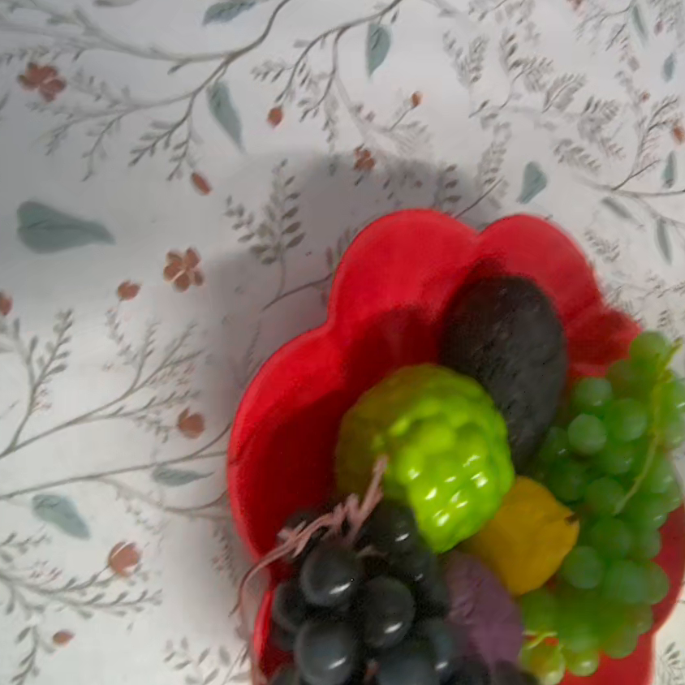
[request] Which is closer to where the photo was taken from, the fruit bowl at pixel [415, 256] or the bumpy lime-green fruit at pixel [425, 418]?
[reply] bumpy lime-green fruit
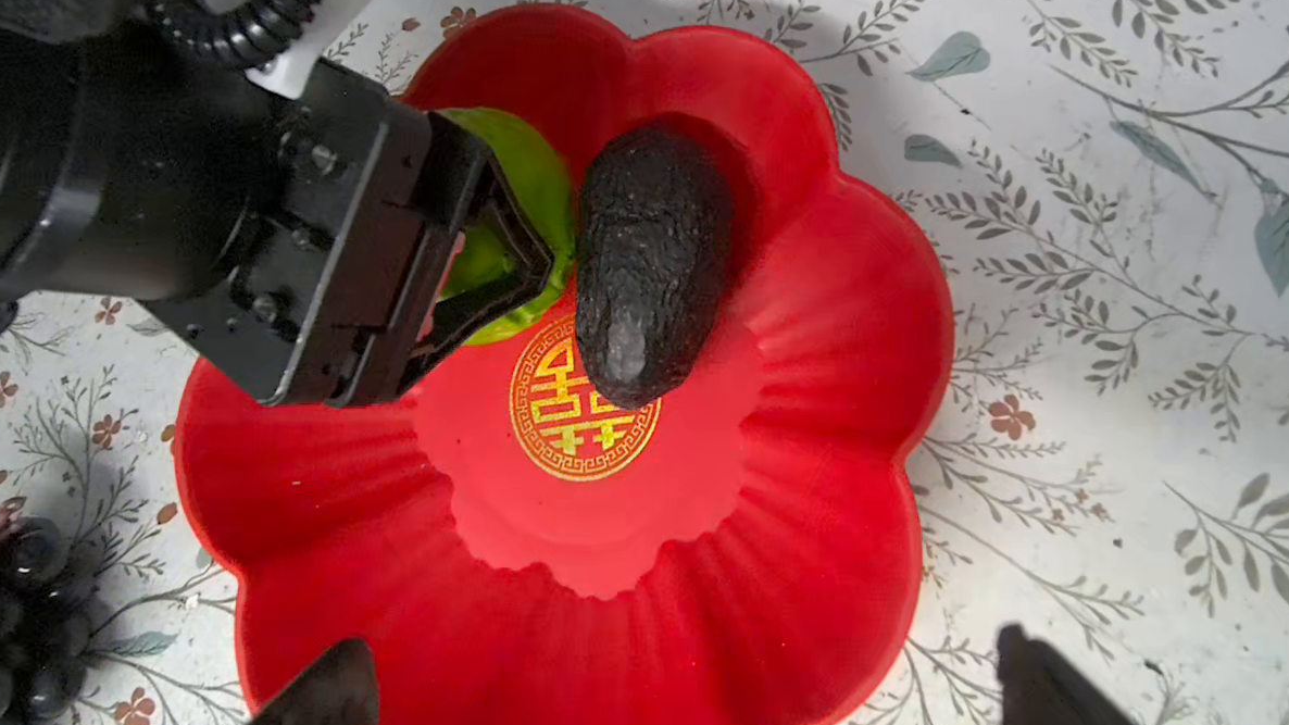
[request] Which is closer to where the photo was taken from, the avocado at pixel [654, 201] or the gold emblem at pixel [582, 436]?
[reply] avocado
